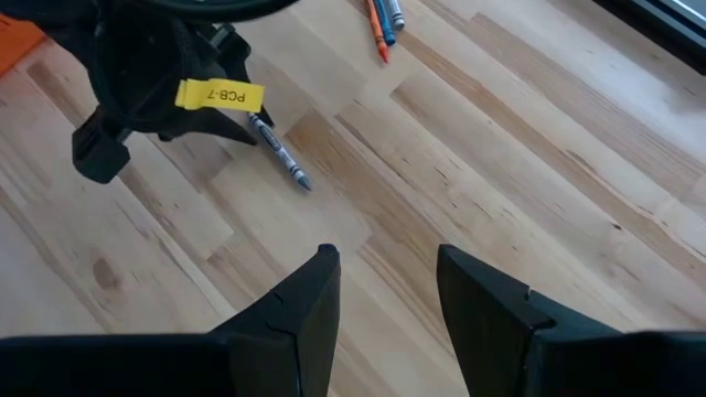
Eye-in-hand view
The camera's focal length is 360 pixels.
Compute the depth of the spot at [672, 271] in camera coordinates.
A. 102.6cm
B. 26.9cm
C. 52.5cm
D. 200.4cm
B.
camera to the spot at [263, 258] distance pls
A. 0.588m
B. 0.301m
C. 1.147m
B.
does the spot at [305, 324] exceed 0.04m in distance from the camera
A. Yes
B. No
A.
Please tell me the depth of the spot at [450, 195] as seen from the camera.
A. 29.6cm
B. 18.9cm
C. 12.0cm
A.
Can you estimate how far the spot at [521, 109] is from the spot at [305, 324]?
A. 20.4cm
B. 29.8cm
B.
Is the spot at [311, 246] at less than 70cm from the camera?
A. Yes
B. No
A.
